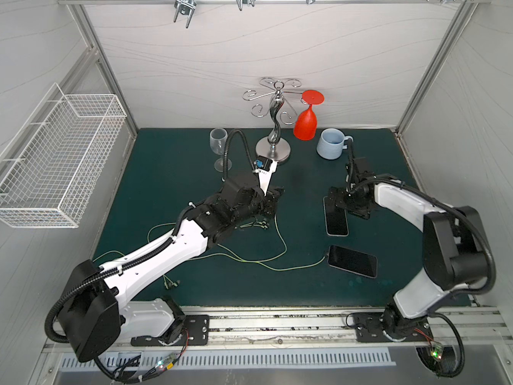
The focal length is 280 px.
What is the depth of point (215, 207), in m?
0.61
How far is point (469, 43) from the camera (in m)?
0.89
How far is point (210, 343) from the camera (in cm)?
74.2
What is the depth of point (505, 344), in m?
0.74
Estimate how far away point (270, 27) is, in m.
0.92
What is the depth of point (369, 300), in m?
0.82
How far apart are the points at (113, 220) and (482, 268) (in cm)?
101.9
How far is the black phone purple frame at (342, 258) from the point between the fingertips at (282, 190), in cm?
48.6
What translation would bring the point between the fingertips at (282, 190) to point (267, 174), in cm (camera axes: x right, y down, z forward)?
-4.3, -4.9, -9.0
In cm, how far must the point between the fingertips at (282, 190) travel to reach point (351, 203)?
21.5
